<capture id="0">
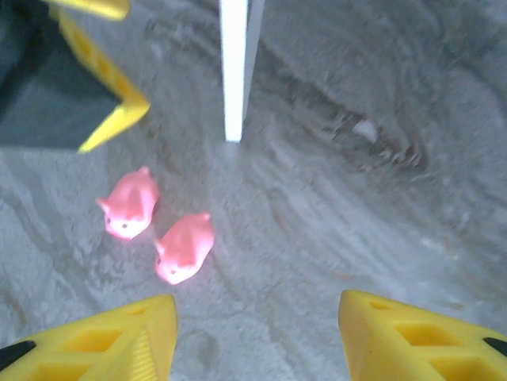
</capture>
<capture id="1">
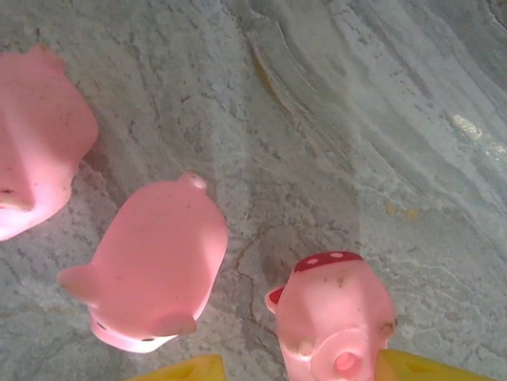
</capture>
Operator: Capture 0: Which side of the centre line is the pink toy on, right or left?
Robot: left
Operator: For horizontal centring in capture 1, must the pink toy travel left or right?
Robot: right
